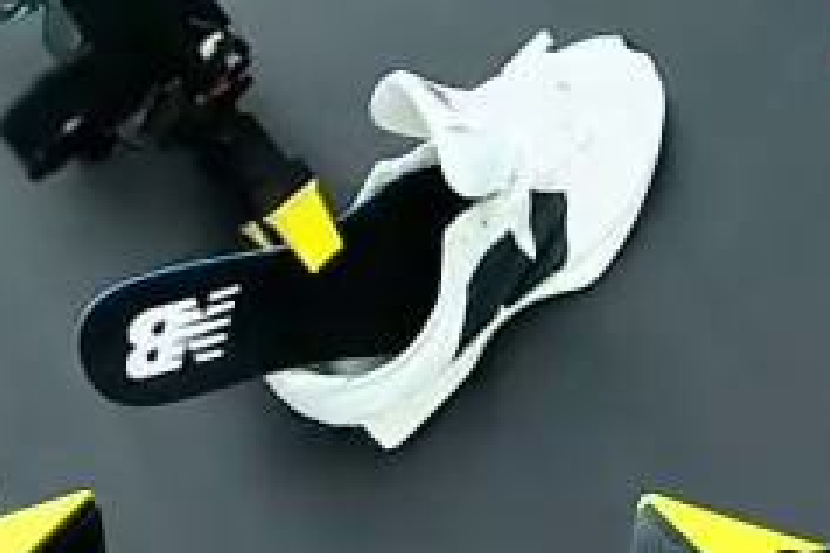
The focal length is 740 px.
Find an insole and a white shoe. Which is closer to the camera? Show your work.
Insole: at (173, 334), depth ≈ 32.7 cm
White shoe: at (548, 152), depth ≈ 37.7 cm
Comparison: 32.7 < 37.7
Closer to the camera: insole
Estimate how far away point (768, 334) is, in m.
0.38
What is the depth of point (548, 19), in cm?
49.4
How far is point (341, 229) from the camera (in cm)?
36.2
